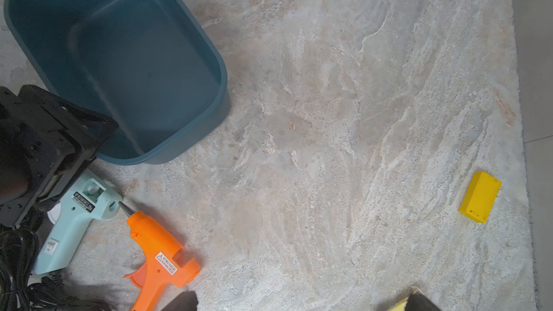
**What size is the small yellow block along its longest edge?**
63 mm

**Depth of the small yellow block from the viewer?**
306 mm

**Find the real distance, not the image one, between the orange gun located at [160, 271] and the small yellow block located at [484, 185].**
433 mm

